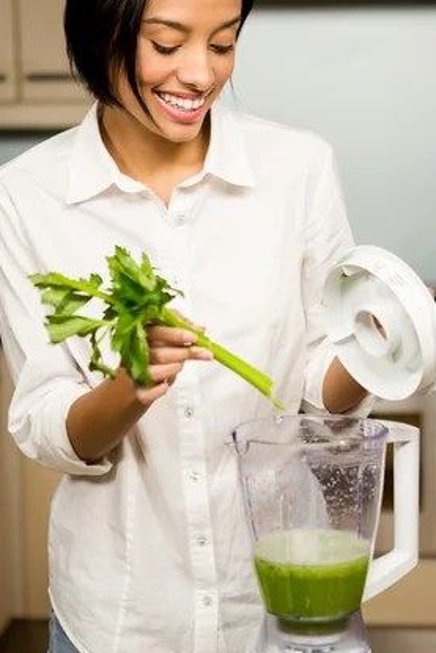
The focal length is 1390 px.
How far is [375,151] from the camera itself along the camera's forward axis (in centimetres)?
383

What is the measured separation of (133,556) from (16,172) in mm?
437

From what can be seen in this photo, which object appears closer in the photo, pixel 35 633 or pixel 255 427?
pixel 255 427

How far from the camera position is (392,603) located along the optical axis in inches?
135

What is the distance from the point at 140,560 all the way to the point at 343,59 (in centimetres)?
254

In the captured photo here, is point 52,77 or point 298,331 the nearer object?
point 298,331

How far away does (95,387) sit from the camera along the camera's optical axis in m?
1.38

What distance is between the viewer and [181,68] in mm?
1342

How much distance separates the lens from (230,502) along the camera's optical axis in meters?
1.50

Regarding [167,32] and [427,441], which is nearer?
[167,32]

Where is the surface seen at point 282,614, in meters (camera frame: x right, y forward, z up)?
(0.06, 1.18, -0.25)

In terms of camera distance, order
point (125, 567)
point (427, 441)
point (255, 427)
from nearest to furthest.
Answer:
point (255, 427)
point (125, 567)
point (427, 441)

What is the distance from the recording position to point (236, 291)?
1.50 m

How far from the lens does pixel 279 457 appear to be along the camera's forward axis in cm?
121

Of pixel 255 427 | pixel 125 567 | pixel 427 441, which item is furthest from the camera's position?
pixel 427 441

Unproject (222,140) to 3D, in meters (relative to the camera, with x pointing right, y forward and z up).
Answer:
(0.01, 1.54, 0.21)

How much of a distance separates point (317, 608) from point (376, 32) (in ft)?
9.33

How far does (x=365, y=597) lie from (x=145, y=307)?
1.12 feet

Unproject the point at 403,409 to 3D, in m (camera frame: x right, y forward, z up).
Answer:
(0.45, 3.34, -0.20)

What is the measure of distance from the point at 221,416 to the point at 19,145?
2514 millimetres

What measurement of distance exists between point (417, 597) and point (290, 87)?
1417mm

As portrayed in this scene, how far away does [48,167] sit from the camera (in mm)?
1531

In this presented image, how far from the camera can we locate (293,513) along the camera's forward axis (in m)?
1.23
